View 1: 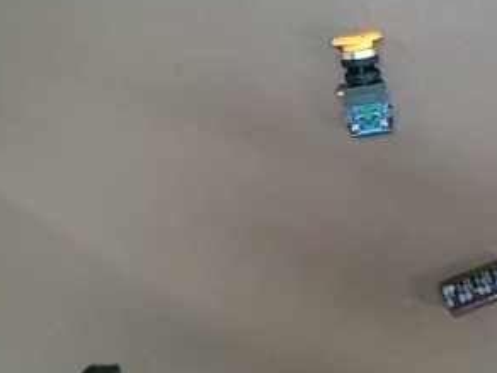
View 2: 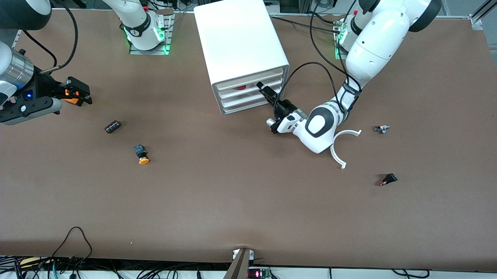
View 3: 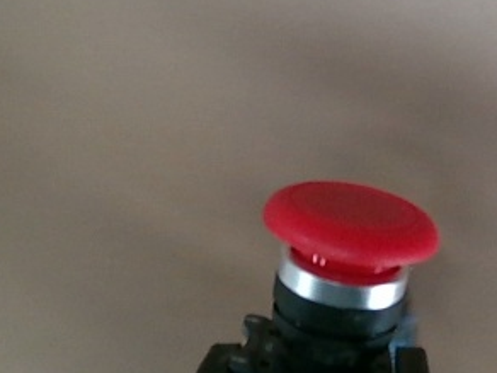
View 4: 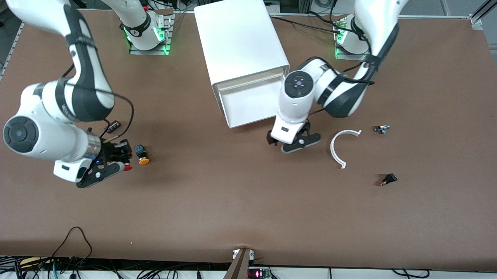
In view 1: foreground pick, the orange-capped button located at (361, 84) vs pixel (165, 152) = orange-capped button located at (361, 84)
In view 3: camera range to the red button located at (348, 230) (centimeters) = 14.3
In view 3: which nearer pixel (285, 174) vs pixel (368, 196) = pixel (368, 196)
